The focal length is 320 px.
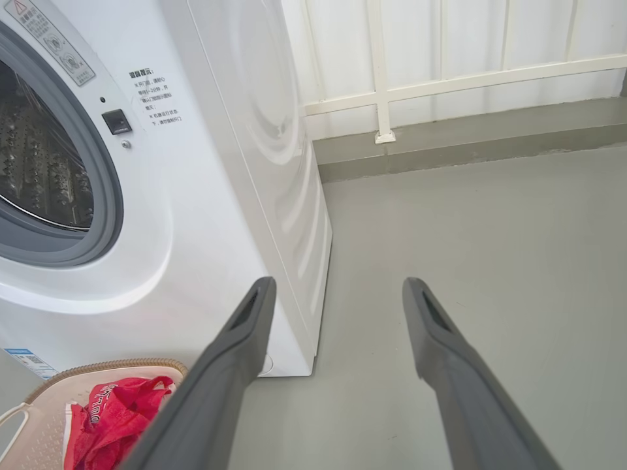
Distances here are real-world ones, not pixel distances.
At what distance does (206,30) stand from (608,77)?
4.566ft

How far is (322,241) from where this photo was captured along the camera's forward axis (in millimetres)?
716

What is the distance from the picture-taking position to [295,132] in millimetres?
600

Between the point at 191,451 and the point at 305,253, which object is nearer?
the point at 191,451

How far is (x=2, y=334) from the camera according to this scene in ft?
1.80

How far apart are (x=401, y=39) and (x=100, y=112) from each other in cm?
102.5

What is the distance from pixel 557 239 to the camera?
674 mm

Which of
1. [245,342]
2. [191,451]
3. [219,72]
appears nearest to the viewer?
[191,451]

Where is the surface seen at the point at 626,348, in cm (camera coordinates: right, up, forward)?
(48.7, -17.4, 44.8)

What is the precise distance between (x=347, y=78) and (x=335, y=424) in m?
1.07

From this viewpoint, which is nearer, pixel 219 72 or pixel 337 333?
pixel 219 72

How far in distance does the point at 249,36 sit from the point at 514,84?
111.0 centimetres

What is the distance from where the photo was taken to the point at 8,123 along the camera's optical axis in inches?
24.61

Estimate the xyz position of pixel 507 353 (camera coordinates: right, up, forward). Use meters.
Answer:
(0.315, -0.193, 0.491)

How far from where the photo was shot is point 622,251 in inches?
23.79

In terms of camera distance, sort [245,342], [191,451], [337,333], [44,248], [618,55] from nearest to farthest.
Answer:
[191,451] → [245,342] → [44,248] → [337,333] → [618,55]

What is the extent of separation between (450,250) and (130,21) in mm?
683

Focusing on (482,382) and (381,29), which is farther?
(381,29)

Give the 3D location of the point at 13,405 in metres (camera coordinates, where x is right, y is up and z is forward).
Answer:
(-0.619, -0.350, 0.636)

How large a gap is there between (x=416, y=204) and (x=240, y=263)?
0.67 m

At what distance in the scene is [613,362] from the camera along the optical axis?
1.430 feet

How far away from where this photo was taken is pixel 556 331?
0.50 meters

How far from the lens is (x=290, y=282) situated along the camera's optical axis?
1.523ft
